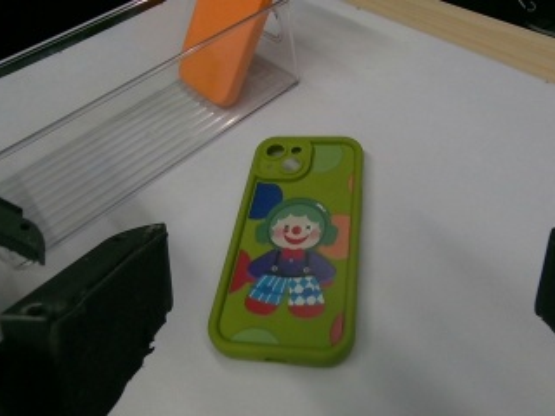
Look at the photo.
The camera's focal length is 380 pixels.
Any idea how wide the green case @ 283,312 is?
74 millimeters
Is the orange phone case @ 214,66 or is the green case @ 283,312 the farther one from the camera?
the orange phone case
